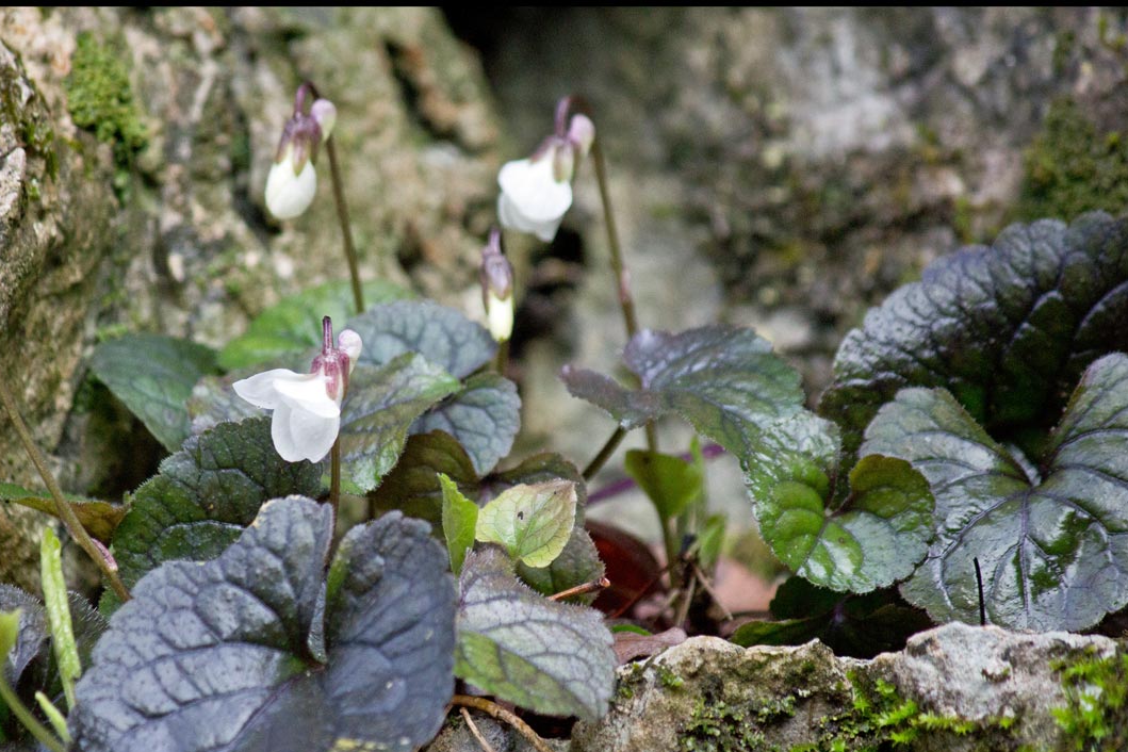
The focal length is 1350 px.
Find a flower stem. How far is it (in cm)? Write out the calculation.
Pixel: (630, 328)
Opposite edges: (575, 96), (674, 584)
Size in pixels = √((674 - 575)² + (584 - 96)²) = 498 px
Actual size ≈ 8.3 cm
Depth = focal length · actual size / size in pixels = 1350 · 8.3 / 498 = 22.5 cm
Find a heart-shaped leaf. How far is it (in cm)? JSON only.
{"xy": [251, 682], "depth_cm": 14.6}
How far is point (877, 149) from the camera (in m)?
0.273
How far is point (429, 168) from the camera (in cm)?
29.1
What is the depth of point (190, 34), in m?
0.252
